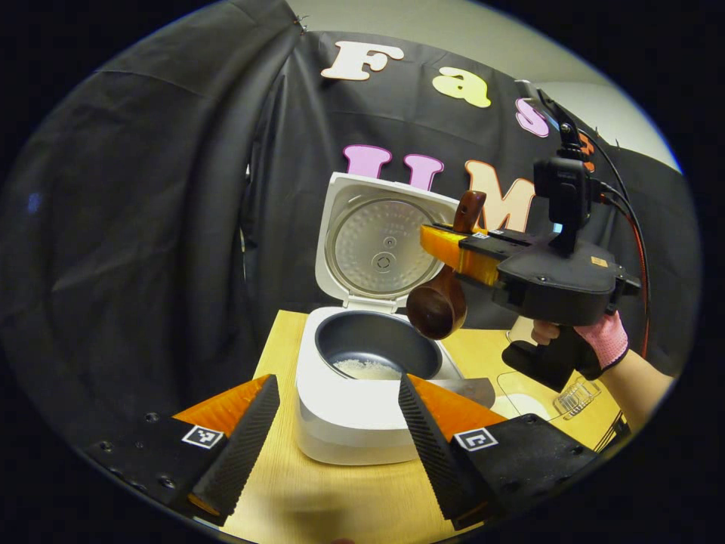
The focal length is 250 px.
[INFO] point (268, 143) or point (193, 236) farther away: point (268, 143)
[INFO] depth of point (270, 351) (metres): 0.45
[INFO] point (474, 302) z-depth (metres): 0.83
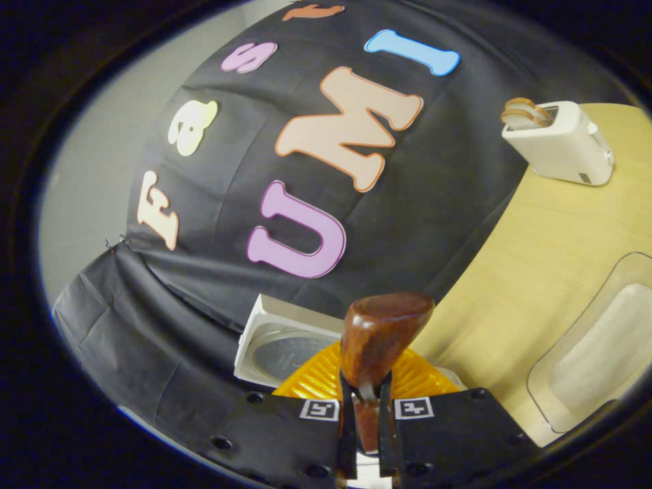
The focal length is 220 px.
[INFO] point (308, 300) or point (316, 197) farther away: point (308, 300)
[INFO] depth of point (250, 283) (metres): 0.67
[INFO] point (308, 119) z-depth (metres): 0.49
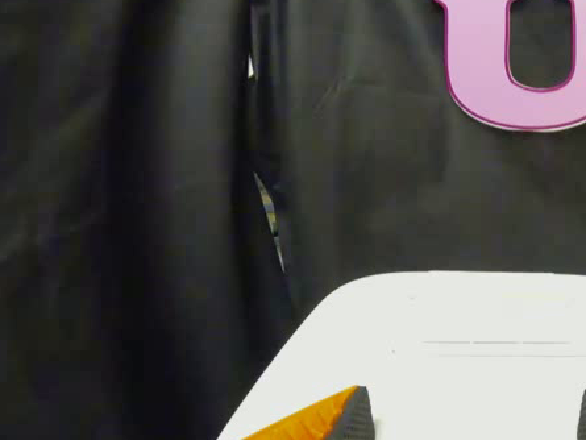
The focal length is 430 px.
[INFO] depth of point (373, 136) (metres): 0.58
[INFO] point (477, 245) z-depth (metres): 0.57
